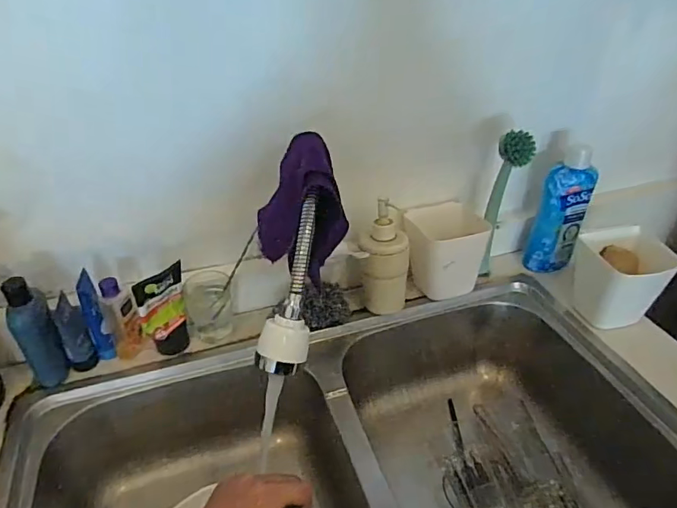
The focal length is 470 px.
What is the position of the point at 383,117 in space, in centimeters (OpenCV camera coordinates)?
(7.2, -21.3, 74.1)

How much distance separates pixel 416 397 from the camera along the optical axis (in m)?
0.834

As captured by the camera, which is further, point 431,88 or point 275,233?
point 431,88

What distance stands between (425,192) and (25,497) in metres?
0.679

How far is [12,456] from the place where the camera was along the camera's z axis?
0.562 metres

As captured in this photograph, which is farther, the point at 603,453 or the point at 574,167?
the point at 574,167

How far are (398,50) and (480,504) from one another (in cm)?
65.4

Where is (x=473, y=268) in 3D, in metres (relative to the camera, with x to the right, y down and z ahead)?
(0.220, 0.024, 0.770)

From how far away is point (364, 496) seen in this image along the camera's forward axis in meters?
0.540

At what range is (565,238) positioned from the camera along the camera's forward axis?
81.0cm

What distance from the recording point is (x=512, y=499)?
639 mm

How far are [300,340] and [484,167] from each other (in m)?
0.514

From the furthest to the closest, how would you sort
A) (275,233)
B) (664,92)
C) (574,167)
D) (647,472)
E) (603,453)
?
(664,92), (574,167), (603,453), (647,472), (275,233)

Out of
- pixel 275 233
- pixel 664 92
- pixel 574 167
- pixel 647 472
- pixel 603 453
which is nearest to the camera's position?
pixel 275 233

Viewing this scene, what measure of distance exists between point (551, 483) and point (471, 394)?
24.7cm

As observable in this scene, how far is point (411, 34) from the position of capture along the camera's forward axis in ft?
2.292

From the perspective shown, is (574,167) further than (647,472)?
Yes

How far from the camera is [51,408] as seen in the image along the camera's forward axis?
24.12 inches

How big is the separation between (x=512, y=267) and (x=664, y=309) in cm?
52.7

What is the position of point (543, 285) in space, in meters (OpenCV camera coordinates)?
(0.368, 0.056, 0.843)

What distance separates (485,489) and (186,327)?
48.2 centimetres

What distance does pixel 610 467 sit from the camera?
2.179 feet

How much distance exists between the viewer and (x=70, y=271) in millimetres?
665
